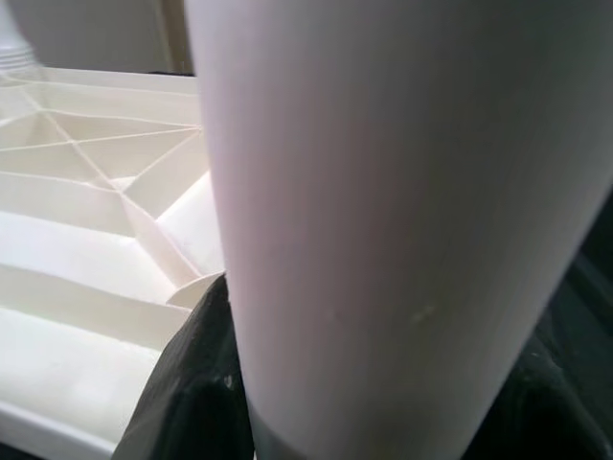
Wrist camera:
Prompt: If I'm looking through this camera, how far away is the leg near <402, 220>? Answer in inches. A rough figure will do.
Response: 2

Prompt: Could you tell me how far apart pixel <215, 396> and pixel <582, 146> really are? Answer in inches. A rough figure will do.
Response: 2

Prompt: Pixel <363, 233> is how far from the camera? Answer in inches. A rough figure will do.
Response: 2

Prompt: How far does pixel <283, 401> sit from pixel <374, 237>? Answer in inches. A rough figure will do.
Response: 1

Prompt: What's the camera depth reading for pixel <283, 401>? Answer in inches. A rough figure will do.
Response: 2

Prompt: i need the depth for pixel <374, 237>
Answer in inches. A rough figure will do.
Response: 2

